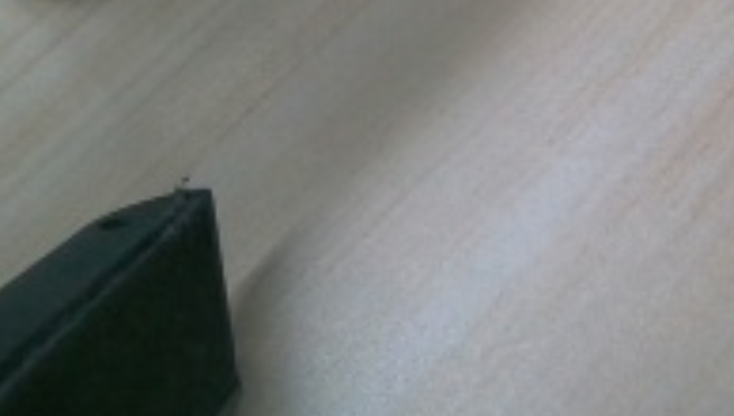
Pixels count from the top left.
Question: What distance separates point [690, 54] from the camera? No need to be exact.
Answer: 11 centimeters.

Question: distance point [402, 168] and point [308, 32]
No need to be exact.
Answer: 3 centimeters.

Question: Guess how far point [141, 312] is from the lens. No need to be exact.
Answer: 8 centimeters.

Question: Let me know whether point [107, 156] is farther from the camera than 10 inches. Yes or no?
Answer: No.

